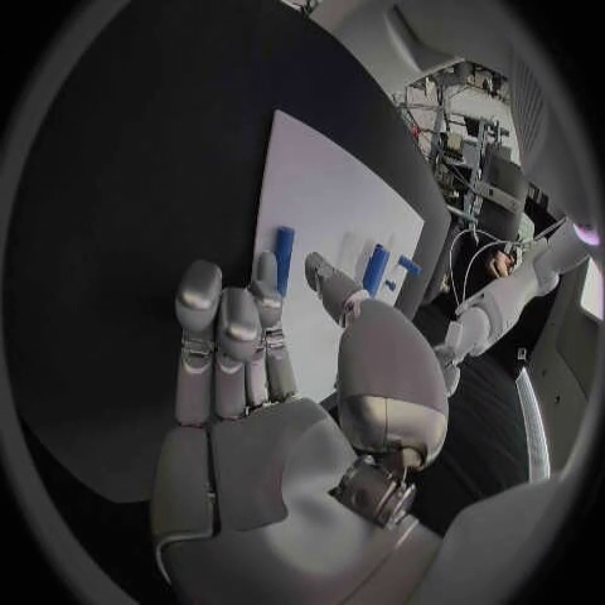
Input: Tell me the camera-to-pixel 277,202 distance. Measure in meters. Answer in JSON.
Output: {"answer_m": 0.129}
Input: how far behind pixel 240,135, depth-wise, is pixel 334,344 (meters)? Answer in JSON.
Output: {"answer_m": 0.198}
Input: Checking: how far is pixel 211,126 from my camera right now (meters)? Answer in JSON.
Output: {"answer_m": 0.080}
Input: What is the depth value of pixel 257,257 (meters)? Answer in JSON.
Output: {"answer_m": 0.139}
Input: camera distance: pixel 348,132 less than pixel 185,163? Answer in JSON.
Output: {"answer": false}
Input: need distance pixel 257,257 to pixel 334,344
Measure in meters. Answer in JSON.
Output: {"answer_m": 0.202}
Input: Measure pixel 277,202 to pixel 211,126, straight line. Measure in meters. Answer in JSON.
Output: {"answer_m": 0.069}
